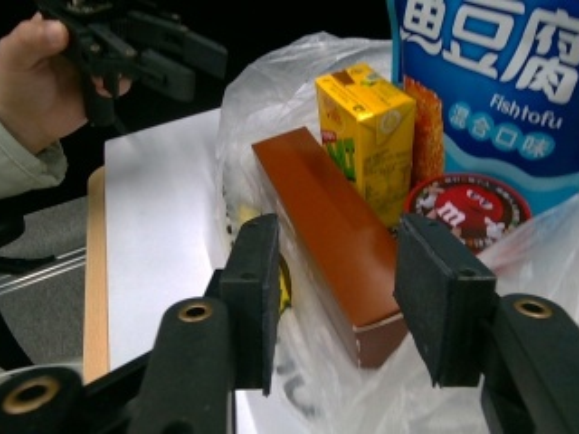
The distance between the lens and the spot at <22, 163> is 0.343 m.
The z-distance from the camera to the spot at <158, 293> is 0.298 m.
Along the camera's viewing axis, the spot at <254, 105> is 0.365 m out.
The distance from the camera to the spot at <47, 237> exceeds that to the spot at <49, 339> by 0.304 m.
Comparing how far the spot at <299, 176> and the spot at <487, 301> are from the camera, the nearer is the spot at <487, 301>.
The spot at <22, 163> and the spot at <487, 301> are 0.383 m apart.
